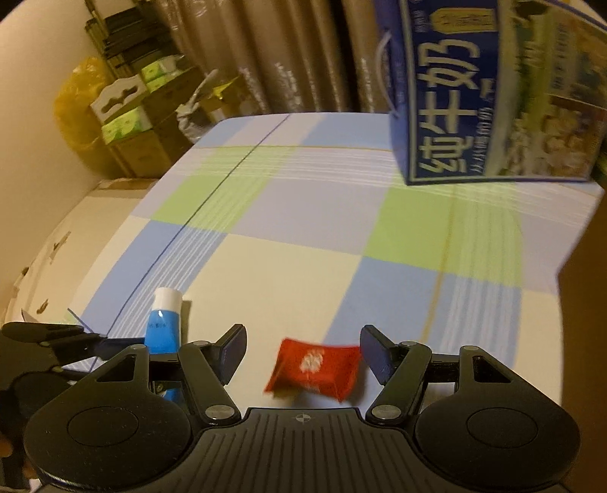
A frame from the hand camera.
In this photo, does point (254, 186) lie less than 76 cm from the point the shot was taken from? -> yep
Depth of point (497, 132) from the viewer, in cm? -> 20.9 cm
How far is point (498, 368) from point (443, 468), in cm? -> 4.5 cm
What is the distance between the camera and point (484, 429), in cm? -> 4.5 cm
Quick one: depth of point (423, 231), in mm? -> 243 mm
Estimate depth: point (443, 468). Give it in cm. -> 3.8 cm
